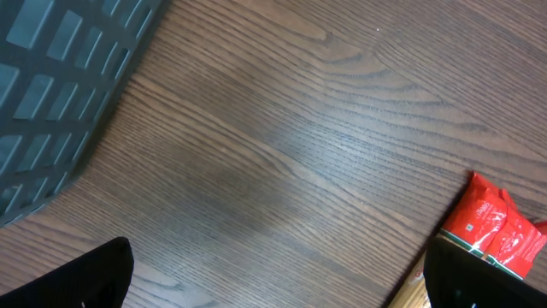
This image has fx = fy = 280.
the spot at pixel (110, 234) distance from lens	27 cm.
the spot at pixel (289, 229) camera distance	28 cm.
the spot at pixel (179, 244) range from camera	27 cm.
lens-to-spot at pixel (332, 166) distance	27 cm.
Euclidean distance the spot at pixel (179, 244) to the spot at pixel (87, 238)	9 cm.
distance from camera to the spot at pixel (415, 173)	28 cm.
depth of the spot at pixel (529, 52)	27 cm.
